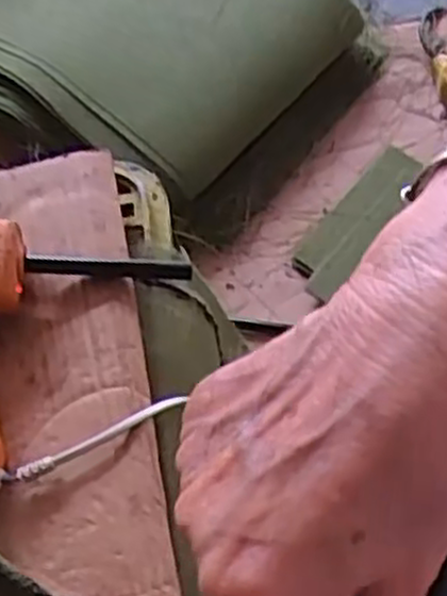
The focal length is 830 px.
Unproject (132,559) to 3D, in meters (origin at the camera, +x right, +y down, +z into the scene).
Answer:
(-0.050, 0.142, 0.443)

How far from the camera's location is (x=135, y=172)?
0.600 metres

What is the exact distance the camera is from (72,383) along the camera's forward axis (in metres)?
0.497

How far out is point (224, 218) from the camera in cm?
92.3

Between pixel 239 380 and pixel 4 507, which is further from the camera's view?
pixel 4 507

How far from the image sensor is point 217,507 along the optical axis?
198mm

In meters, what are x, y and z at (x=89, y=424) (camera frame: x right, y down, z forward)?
(-0.076, 0.074, 0.485)

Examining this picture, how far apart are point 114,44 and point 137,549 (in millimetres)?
667

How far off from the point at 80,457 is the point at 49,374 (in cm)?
5.7

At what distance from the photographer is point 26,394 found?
1.633 ft

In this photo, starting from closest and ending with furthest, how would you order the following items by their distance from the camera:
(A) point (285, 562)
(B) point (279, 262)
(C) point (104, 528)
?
(A) point (285, 562)
(C) point (104, 528)
(B) point (279, 262)

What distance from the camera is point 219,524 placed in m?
0.195

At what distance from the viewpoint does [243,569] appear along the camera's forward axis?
18.8 centimetres

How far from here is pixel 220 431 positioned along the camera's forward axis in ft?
0.697

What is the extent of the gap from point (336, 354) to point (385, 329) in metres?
0.014

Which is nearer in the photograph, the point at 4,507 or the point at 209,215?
the point at 4,507

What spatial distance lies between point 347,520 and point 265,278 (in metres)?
0.720

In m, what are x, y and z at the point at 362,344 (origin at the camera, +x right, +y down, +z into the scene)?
(0.032, 0.011, 0.192)

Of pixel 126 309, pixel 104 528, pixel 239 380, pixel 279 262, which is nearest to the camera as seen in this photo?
pixel 239 380

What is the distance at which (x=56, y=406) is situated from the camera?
1.618ft

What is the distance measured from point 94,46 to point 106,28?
0.97 inches

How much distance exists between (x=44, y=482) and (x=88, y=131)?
0.524 m

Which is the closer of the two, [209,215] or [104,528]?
[104,528]
